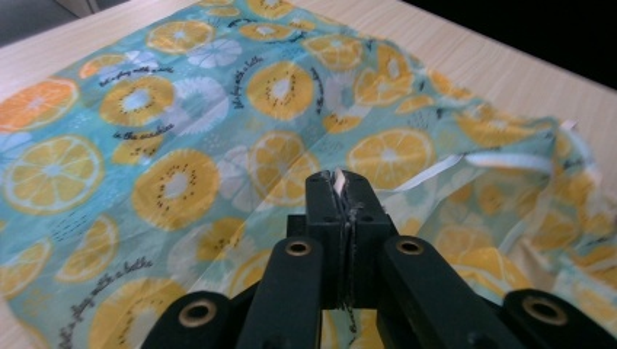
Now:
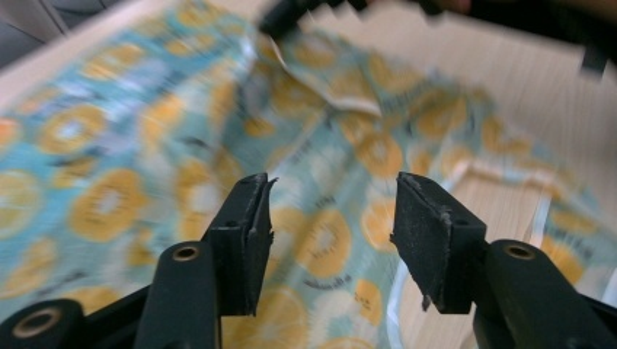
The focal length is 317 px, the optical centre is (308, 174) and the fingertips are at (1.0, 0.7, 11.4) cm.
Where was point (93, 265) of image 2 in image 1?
[160, 255]
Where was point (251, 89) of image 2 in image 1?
[329, 83]
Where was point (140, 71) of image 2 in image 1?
[212, 50]
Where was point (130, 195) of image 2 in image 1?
[198, 179]
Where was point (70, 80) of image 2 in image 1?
[135, 48]
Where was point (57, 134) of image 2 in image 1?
[121, 103]
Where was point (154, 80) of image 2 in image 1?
[228, 61]
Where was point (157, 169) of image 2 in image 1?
[228, 154]
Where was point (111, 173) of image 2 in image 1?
[179, 154]
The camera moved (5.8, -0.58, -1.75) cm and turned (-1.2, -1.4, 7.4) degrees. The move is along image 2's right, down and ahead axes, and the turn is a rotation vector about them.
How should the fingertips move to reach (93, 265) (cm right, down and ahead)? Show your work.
Same point in image 1: (160, 255)
Lens distortion: small
Corrected for the turn = (160, 255) rotated by (1.2, 1.4, -7.4) degrees = (181, 265)
Shift in x = 181 - 93 = 88 px
Pixels from centre = 181 - 308 = -127 px
Depth = (focal length × move right - pixels from centre × move ahead) / shift = (317 × 5.8 - (-127) × (-1.75)) / 88 = (1838.6 - 222.25) / 88 = 1616.35 / 88 = 18.4 cm
Right of the camera = (x - centre x) × depth / focal length = (93 - 308) × 18.4 / 317 = -12.5 cm
Down from the camera = (y - centre y) × depth / focal length = (265 - 174) × 18.4 / 317 = 5.3 cm
Offset = (right, down, depth) - fingertips = (-12.5, 5.3, 18.4) - (1.0, 0.7, 11.4) = (-13.5, 4.6, 7.0) cm
Would the fingertips close on that exact spot? no
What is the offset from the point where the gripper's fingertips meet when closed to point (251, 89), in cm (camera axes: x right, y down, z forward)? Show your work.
Same point in image 1: (329, 83)
Lens distortion: small
Corrected for the turn = (329, 83) rotated by (1.2, 1.4, -7.4) degrees = (325, 73)
Shift in x = 325 - 251 = 74 px
Pixels from centre = 325 - 308 = 17 px
Depth = (focal length × move right - pixels from centre × move ahead) / shift = (317 × 5.8 - 17 × (-1.75)) / 74 = (1838.6 - (-29.75)) / 74 = 1868.35 / 74 = 25.2 cm
Right of the camera = (x - centre x) × depth / focal length = (251 - 308) × 25.2 / 317 = -4.5 cm
Down from the camera = (y - centre y) × depth / focal length = (89 - 174) × 25.2 / 317 = -6.8 cm
Offset = (right, down, depth) - fingertips = (-4.5, -6.8, 25.2) - (1.0, 0.7, 11.4) = (-5.5, -7.5, 13.8) cm
Would the fingertips close on that exact spot? no
